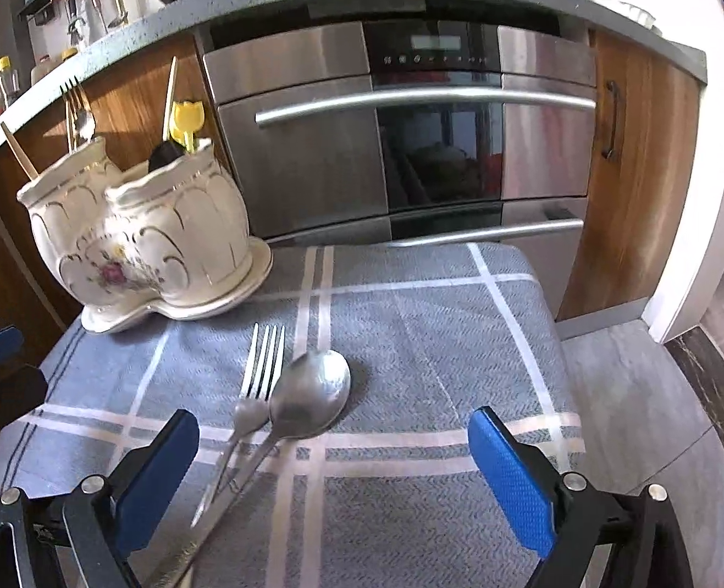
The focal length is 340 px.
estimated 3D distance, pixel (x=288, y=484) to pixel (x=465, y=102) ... 49 cm
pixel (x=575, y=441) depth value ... 13 cm
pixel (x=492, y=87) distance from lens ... 40 cm
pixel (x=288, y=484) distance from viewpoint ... 14 cm
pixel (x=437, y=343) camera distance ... 20 cm
